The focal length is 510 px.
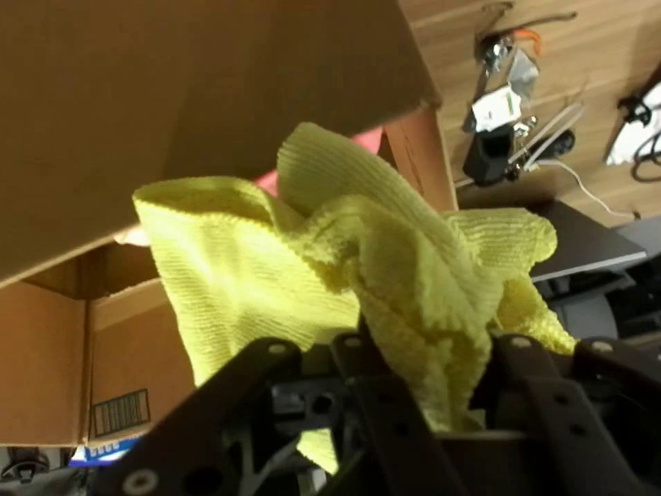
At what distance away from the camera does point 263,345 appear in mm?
123

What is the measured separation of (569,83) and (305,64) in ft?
1.735

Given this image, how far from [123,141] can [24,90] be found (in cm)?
7.0

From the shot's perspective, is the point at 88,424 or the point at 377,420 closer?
the point at 377,420

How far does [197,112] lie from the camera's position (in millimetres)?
188

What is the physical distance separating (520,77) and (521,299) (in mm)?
495

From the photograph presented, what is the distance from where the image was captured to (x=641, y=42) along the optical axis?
56.5cm

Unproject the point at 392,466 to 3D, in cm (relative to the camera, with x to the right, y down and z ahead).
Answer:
(0.9, 3.4, 7.8)

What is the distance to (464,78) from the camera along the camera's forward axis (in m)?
0.565

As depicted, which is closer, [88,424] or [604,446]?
[604,446]

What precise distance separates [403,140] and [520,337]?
0.360 m

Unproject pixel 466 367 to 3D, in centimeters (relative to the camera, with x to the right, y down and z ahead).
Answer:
(3.2, 2.9, 12.1)

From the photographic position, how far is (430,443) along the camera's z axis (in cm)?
8.4

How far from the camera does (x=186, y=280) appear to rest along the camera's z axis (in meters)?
0.172

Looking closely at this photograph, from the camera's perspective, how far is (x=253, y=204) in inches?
5.95

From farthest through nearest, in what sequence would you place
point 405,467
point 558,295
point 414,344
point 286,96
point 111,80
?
1. point 558,295
2. point 111,80
3. point 286,96
4. point 414,344
5. point 405,467

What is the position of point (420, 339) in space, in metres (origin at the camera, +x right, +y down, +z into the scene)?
(0.022, 0.022, 0.122)

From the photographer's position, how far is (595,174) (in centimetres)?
81.9

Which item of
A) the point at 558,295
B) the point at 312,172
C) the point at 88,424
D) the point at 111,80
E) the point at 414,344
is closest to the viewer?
the point at 414,344

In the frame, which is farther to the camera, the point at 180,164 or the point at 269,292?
the point at 180,164

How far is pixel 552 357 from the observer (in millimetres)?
121

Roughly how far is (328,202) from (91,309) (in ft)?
1.779

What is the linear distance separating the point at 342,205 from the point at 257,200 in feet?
0.096
